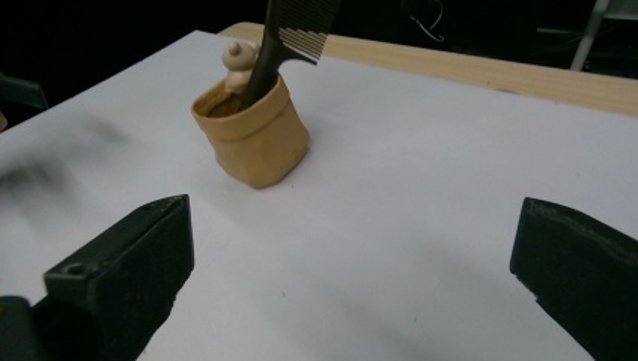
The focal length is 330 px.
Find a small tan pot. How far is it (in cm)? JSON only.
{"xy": [258, 137], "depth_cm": 25.1}
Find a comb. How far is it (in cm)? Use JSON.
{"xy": [300, 18], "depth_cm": 24.0}
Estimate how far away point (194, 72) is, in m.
0.497
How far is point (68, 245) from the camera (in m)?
0.288
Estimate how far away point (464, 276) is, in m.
0.199
